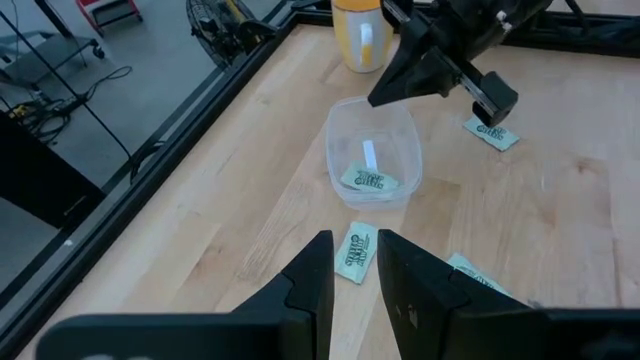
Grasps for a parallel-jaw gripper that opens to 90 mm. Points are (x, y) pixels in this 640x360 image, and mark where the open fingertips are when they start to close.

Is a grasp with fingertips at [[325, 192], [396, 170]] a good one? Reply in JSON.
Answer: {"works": true}

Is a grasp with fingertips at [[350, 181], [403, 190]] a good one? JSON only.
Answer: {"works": false, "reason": "too_narrow"}

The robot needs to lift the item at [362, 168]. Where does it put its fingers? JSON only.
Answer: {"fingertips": [[325, 202], [382, 153]]}

